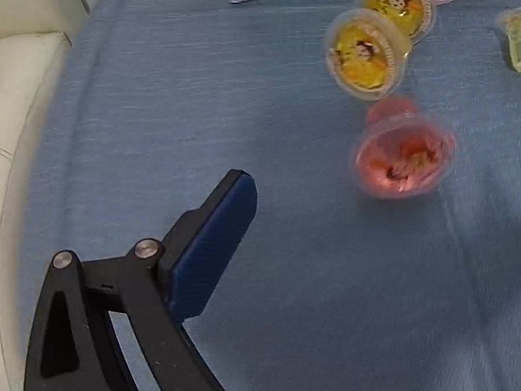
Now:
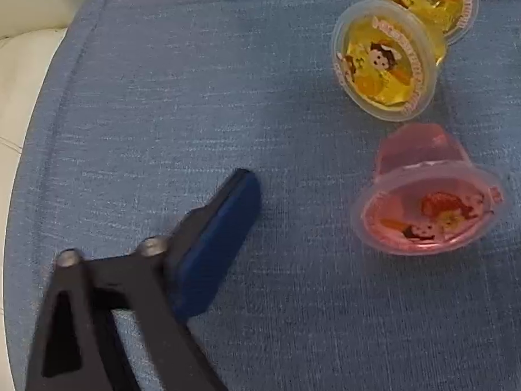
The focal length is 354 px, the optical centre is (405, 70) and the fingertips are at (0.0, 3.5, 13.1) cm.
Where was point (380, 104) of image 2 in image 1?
[362, 87]
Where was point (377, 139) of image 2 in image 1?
[361, 114]
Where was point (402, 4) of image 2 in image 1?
[379, 12]
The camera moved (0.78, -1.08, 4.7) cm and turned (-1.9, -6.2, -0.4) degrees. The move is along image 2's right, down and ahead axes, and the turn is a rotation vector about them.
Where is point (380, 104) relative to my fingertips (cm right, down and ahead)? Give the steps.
Match in image 1: (362, 87)
Lens distortion: small
With the camera's turn undone = (362, 87) rotated by (1.9, 6.2, 0.4) degrees = (400, 75)
Disparity in y = 75 - 104 = -29 px
Pixels from centre = 75 - 70 = 5 px
Depth = (focal length * move down - pixels from centre * move ahead) / disparity = (354 * (-1.08) - 5 * 4.7) / (-29) = (-382.32 - 23.5) / (-29) = -405.82 / (-29) = 14.0 cm
Right of the camera = (x - centre x) * depth / focal length = (380 - 405) * 14.0 / 354 = -1.0 cm
Down from the camera = (y - centre y) * depth / focal length = (104 - 70) * 14.0 / 354 = 1.3 cm
From the fingertips = (right, down, depth) - fingertips = (-1.0, 1.3, 14.0) - (0.0, 3.5, 13.1) = (-1.0, -2.2, 0.9) cm
Is that point where the fingertips would close? maybe
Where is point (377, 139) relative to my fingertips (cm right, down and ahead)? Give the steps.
Match in image 1: (361, 114)
Lens distortion: small
With the camera's turn undone = (361, 114) rotated by (1.9, 6.2, 0.4) degrees = (399, 102)
Disparity in y = 102 - 139 = -37 px
Pixels from centre = 102 - 70 = 32 px
Depth = (focal length * move down - pixels from centre * move ahead) / disparity = (354 * (-1.08) - 32 * 4.7) / (-37) = (-382.32 - 150.4) / (-37) = -532.72 / (-37) = 14.4 cm
Right of the camera = (x - centre x) * depth / focal length = (377 - 405) * 14.4 / 354 = -1.1 cm
Down from the camera = (y - centre y) * depth / focal length = (139 - 70) * 14.4 / 354 = 2.8 cm
From the fingertips = (right, down, depth) - fingertips = (-1.1, 2.8, 14.4) - (0.0, 3.5, 13.1) = (-1.1, -0.7, 1.3) cm
Is that point where the fingertips would close? maybe
